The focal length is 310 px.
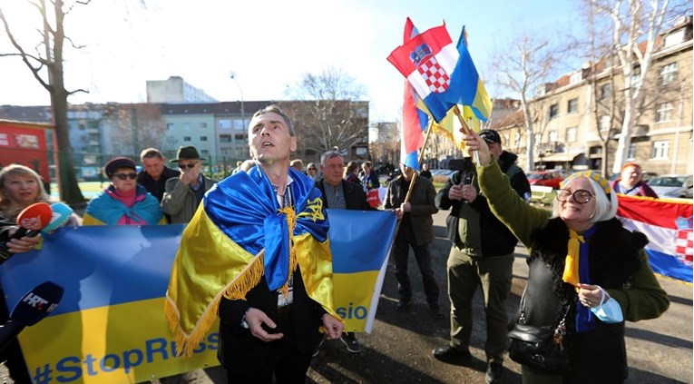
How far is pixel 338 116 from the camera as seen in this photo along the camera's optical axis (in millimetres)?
36406

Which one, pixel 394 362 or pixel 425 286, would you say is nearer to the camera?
pixel 394 362

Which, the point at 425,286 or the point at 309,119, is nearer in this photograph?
the point at 425,286

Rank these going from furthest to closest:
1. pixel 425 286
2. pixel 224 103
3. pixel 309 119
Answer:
pixel 224 103, pixel 309 119, pixel 425 286

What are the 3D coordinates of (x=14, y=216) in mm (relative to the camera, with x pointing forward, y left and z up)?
(2330, 2493, -183)

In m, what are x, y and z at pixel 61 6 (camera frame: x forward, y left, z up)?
(13.20, 12.13, 7.85)

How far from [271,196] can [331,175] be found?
2.09 meters

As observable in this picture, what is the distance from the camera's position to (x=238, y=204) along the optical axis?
165cm

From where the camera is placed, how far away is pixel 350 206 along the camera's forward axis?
375 cm

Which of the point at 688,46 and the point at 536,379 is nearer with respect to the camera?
the point at 536,379

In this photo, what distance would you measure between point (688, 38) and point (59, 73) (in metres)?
40.8

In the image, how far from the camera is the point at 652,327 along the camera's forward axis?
3.64 metres

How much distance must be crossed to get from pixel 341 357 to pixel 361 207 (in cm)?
165

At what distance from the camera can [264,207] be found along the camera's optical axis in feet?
5.51

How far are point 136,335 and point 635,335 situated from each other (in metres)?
4.99

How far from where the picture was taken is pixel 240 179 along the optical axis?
1719mm

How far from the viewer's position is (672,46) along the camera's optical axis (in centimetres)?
2417

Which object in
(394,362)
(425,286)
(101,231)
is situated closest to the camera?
(101,231)

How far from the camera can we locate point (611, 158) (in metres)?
31.3

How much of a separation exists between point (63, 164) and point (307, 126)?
28.3 meters

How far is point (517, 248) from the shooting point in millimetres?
7129

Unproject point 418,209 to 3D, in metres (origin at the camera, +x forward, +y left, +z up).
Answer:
(4.09, -0.94, -0.23)

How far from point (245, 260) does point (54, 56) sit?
58.4 ft
